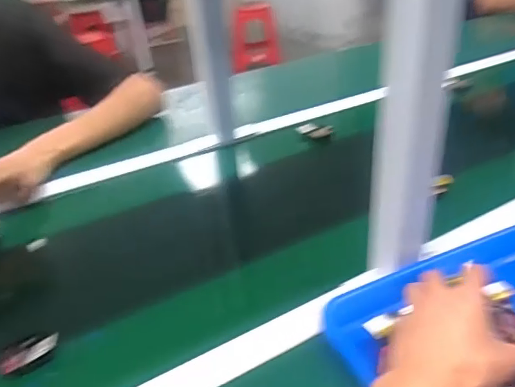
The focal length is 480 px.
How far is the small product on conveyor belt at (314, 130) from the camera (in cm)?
83.9
